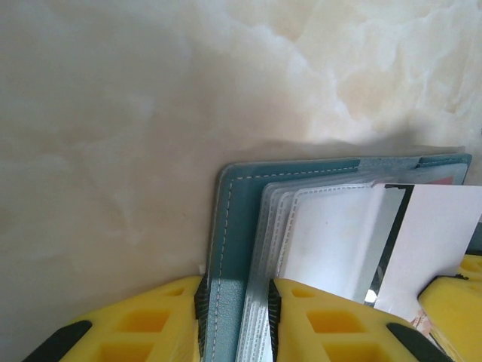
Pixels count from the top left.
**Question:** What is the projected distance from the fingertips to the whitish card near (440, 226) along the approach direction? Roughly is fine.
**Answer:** Only counting the approach direction, the whitish card near (440, 226) is forward of the fingertip plane by 3 cm.

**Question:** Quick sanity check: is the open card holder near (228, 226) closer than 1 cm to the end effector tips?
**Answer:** no

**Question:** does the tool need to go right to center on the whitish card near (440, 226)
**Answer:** yes

